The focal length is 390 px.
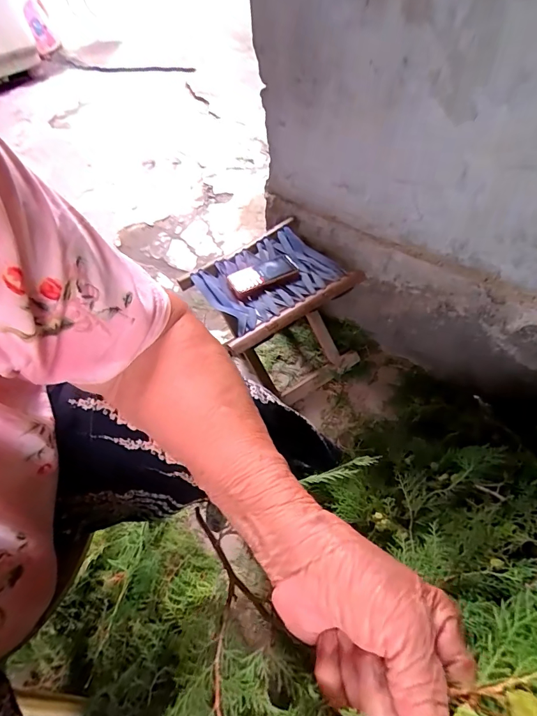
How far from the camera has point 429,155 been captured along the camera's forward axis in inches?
22.10

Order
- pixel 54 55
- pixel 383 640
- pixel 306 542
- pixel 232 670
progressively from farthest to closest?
pixel 54 55 > pixel 232 670 > pixel 306 542 > pixel 383 640

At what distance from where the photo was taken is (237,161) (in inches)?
54.20

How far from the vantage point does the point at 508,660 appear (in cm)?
16.3

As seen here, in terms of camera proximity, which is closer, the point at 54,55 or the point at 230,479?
the point at 230,479

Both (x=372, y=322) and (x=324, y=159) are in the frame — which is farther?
(x=372, y=322)

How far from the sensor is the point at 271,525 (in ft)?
0.716

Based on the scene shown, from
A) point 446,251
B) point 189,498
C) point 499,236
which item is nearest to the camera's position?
point 189,498

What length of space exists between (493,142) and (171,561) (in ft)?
2.541

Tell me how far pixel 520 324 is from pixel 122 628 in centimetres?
78.2

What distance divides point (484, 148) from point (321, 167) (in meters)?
0.283

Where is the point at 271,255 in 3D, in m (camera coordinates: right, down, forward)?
(0.006, -0.194, 0.737)

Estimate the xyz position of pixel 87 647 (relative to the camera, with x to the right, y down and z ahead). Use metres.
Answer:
(-0.266, 0.424, 0.568)

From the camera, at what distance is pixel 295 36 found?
0.562 metres

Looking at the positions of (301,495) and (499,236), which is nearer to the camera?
(301,495)

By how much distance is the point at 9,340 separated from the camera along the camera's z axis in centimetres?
22.6

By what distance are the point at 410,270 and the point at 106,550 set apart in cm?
70.9

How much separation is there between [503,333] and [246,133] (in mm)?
1250

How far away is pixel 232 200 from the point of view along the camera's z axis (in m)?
1.247

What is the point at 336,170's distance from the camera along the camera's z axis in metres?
0.692

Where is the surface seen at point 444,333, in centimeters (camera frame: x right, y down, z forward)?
(33.2, -4.6, 72.9)

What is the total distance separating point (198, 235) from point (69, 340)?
98.1 centimetres

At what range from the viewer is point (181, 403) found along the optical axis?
26.2 cm
